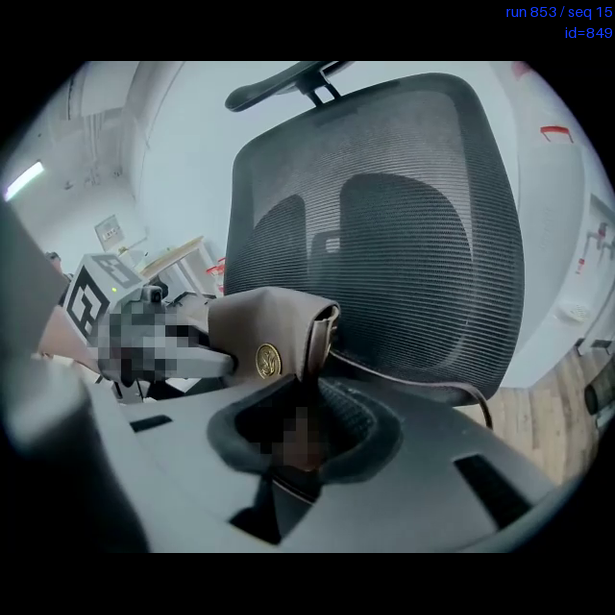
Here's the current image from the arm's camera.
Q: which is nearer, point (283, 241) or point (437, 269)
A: Point (437, 269)
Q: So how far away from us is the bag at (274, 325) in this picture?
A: 12.4 cm
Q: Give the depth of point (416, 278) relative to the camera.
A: 11.8 cm
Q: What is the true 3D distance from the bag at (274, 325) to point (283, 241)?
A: 13.4 cm
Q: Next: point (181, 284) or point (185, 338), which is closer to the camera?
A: Point (185, 338)
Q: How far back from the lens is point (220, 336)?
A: 14.8 cm
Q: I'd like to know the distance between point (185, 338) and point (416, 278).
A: 26.7 cm
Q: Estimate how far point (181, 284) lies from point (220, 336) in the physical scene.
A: 332.7 cm
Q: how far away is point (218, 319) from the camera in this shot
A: 14.7 cm
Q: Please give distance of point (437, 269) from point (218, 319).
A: 22.9 cm
